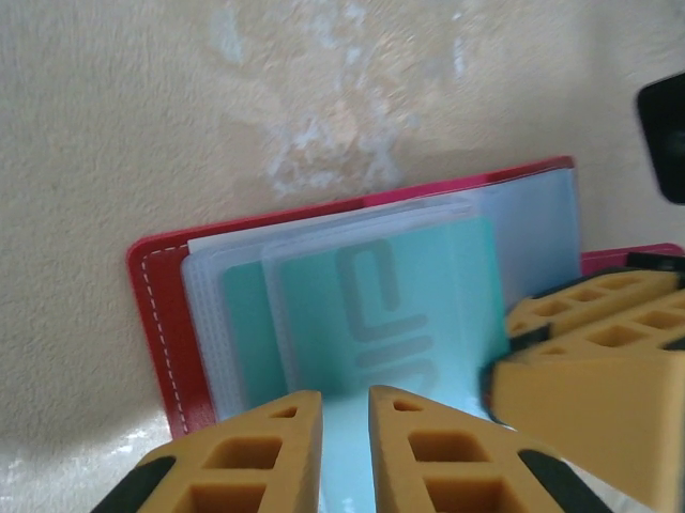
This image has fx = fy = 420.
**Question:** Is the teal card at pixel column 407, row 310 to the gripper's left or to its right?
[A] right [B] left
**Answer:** [A]

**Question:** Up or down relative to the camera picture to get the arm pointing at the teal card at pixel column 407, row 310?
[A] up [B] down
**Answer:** [A]

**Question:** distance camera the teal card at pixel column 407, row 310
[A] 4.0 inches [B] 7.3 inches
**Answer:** [A]

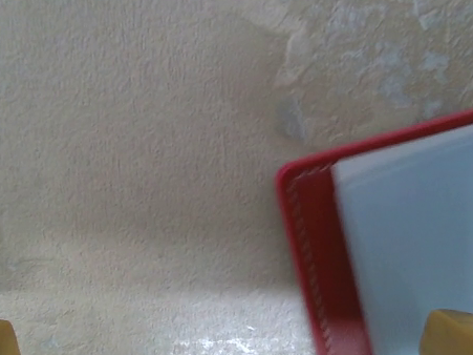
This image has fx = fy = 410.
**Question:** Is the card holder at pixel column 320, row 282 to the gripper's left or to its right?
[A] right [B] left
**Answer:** [A]

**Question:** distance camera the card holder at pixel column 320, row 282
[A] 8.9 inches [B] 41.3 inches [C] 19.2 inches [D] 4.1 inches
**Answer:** [D]

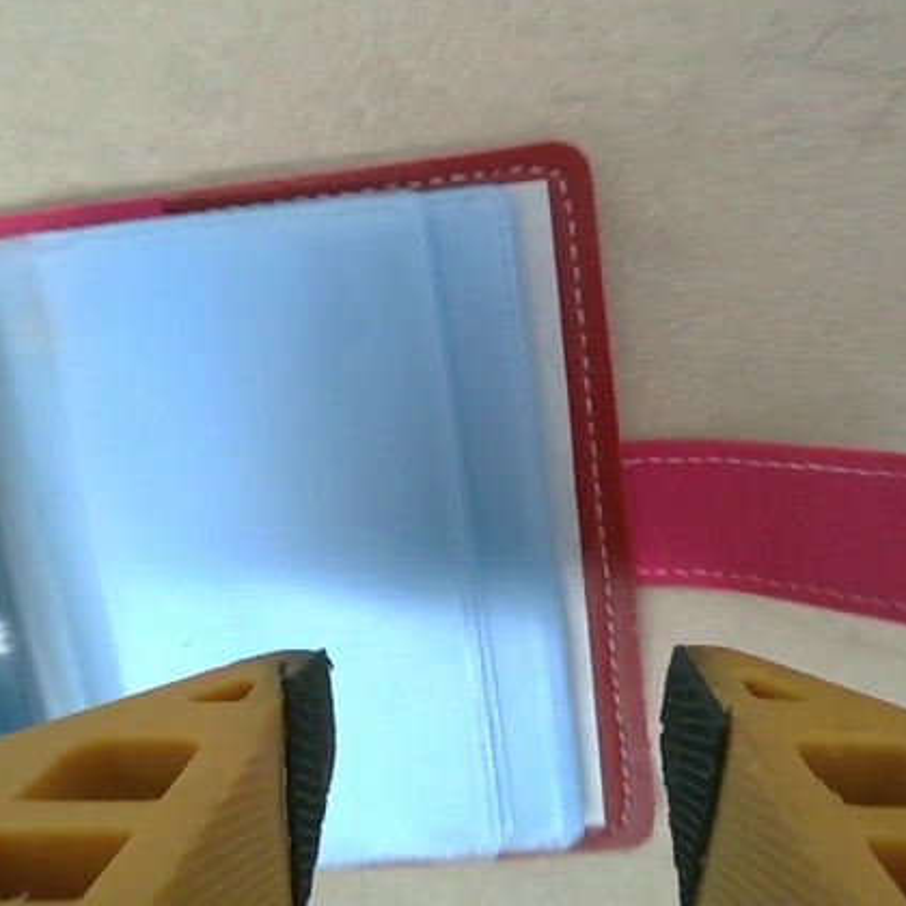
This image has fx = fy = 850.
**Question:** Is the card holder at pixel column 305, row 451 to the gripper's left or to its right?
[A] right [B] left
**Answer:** [B]

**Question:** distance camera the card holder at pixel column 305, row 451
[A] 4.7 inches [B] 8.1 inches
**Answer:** [A]

